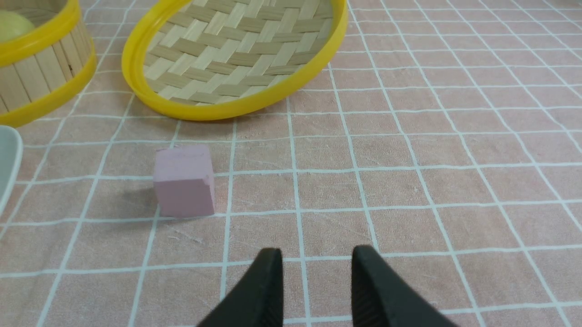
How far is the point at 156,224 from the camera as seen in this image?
0.909 feet

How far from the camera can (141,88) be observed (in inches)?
15.15

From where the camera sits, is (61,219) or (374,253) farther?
(61,219)

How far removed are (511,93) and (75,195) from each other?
15.43 inches

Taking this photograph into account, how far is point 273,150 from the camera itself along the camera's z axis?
334 millimetres

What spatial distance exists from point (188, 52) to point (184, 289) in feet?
0.885

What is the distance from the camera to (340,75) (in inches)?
16.70

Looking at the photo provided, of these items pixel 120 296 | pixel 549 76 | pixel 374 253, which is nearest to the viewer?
pixel 374 253

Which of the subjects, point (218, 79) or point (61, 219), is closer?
point (61, 219)

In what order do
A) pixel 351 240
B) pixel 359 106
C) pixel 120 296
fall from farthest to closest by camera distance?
pixel 359 106 > pixel 351 240 > pixel 120 296

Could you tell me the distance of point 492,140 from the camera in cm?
34.8

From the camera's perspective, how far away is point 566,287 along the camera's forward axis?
9.64 inches

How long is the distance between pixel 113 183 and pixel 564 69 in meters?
0.453

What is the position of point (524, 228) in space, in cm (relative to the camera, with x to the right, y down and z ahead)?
(15.0, 3.8, 27.8)

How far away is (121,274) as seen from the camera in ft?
0.813

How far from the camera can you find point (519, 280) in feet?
0.814

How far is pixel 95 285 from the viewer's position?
0.795 ft

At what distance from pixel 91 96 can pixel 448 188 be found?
0.327m

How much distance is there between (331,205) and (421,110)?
5.87 inches

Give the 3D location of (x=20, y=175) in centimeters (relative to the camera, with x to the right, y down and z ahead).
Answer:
(-20.9, 0.3, 31.0)

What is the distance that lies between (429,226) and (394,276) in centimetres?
19.4

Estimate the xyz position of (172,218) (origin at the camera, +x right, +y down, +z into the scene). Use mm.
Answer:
(-86, 32, 281)

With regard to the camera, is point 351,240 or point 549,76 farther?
point 549,76
